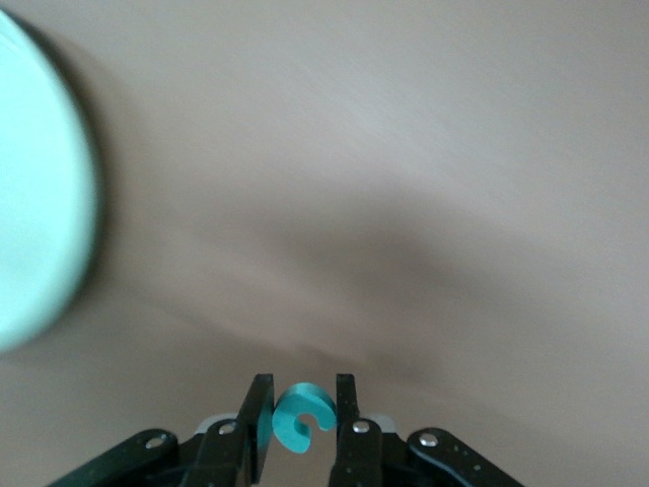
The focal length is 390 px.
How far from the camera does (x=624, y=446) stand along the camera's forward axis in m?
0.201

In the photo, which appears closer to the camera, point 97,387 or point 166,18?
point 166,18

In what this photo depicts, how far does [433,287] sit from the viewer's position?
19.9 centimetres

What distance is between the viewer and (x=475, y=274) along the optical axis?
19.5cm

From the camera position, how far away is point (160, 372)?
22.7 centimetres

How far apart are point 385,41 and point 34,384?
280 millimetres

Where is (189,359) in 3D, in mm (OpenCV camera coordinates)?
(-79, 64, 224)

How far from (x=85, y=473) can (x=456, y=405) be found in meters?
0.173

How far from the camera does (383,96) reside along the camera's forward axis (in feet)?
0.610

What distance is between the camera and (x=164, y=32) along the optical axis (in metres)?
0.193

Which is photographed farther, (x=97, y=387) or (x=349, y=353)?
(x=97, y=387)

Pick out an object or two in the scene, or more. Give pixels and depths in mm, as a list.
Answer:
- green plate (30,203): 211 mm

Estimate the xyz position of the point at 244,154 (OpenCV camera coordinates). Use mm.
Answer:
(-42, -47, 199)

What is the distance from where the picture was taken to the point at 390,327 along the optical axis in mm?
205

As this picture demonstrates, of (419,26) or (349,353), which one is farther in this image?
(349,353)

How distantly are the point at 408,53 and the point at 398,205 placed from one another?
71mm

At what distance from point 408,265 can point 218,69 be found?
136 millimetres

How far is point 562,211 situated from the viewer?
18.5 centimetres
